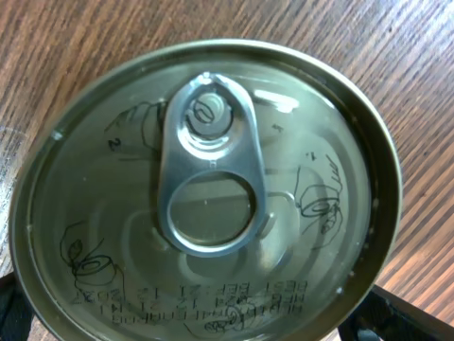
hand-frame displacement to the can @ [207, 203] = 5 mm right, 36 mm up, 13 mm back
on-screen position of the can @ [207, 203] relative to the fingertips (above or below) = above
